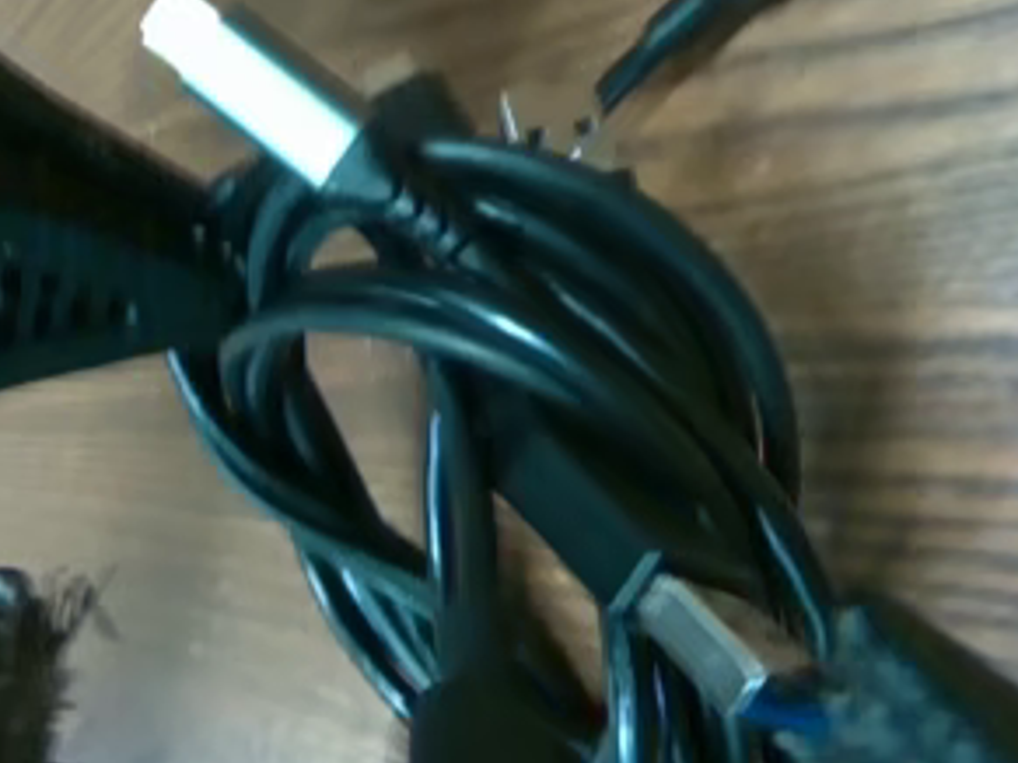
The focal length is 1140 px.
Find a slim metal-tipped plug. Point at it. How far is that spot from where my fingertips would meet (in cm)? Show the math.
Where the fingertips would meet: pixel (455, 640), depth ≈ 9.5 cm
Slim metal-tipped plug: pixel (253, 75), depth ≈ 13.0 cm
Ahead = object depth - fingertip depth = 13.0 - 9.5 = 3.5 cm
Right of the fingertips ≈ -2.3 cm
Down from the fingertips ≈ -5.2 cm
Total distance = √(ahead² + right² + down²) = √(3.5² + (-2.3)² + (-5.2)²) = 6.7 cm
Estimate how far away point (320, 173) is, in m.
0.129
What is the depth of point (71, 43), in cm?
34.0
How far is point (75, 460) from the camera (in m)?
0.339
